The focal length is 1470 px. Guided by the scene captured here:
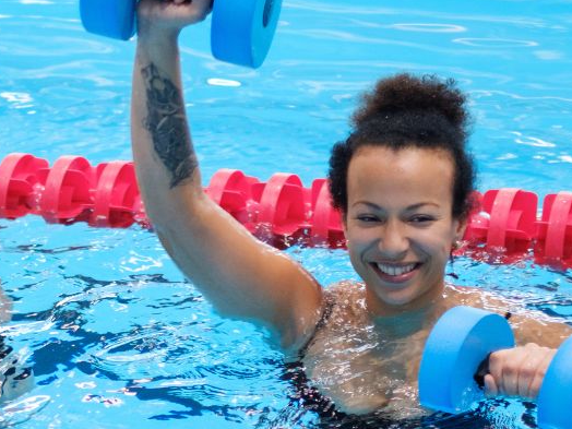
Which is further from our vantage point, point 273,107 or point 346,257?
point 273,107

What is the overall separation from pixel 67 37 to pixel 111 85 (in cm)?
99

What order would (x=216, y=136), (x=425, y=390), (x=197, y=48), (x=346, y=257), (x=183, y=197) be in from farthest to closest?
(x=197, y=48), (x=216, y=136), (x=346, y=257), (x=183, y=197), (x=425, y=390)

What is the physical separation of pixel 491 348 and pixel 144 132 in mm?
957

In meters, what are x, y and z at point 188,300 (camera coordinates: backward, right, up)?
(-5.08, -0.34, -0.30)

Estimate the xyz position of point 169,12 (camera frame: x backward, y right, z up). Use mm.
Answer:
(-3271, -259, 450)

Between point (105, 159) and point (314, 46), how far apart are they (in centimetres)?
221

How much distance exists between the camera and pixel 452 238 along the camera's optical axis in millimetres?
3651

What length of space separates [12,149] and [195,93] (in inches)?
50.0

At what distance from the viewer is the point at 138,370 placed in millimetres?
4612

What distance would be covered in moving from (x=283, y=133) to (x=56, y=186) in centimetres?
181

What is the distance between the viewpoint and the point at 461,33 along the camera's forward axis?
9159 mm

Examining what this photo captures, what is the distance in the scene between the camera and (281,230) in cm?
590

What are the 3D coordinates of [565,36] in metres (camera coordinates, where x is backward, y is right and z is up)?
(-9.13, 1.69, 1.08)

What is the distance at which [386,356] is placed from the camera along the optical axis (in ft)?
12.6

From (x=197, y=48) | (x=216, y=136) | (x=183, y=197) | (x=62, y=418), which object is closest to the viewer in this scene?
(x=183, y=197)

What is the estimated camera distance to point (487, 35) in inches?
359

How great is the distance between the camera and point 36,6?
9790 mm

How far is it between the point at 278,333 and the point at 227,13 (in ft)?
3.52

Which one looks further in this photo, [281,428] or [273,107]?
[273,107]

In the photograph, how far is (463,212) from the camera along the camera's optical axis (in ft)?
12.1

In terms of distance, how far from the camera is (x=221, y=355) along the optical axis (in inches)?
180
